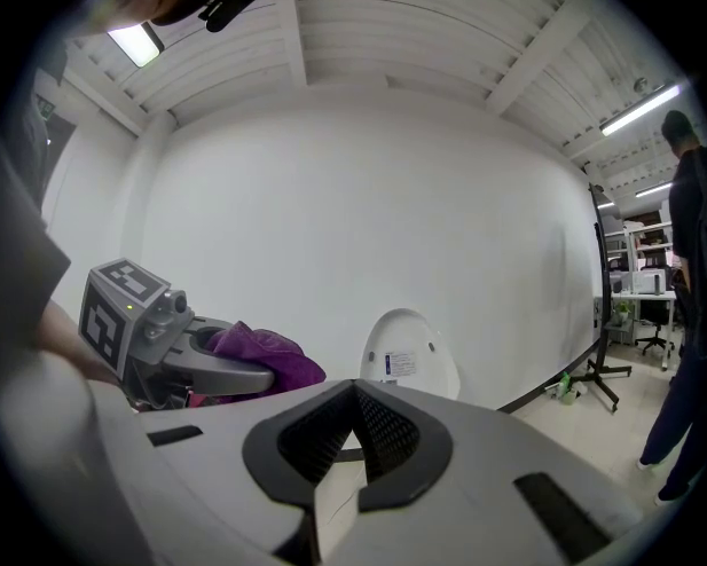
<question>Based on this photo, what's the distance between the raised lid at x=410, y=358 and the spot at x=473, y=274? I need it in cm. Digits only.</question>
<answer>62</answer>
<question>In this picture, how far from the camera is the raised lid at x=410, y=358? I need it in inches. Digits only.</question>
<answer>26</answer>
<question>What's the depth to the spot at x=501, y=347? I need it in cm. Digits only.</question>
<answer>88</answer>
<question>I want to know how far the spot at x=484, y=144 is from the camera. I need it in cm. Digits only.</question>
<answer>96</answer>
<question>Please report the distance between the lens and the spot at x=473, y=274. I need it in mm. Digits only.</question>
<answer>883</answer>
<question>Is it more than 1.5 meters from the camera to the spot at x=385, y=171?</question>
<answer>no</answer>
